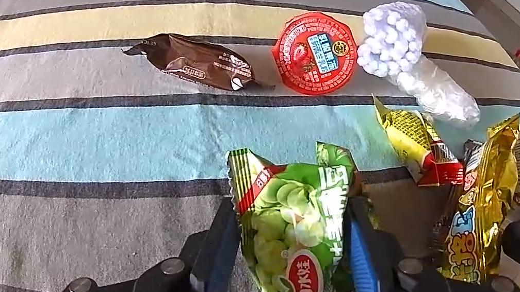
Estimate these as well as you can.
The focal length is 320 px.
**How wide do my fingers need to spread to hold the round red-lidded tub near <315, 54>, in inches? Number only.**
1.8

**Would you mind estimating how wide the brown foil wrapper near <199, 67> is, in inches? Number only.**
0.9

**Camera-to-table near <55, 134> range, in inches? Number only.**
5.0

**Tell me the distance from the viewpoint to the round red-lidded tub near <315, 54>. (in inches) Number only.**
6.7

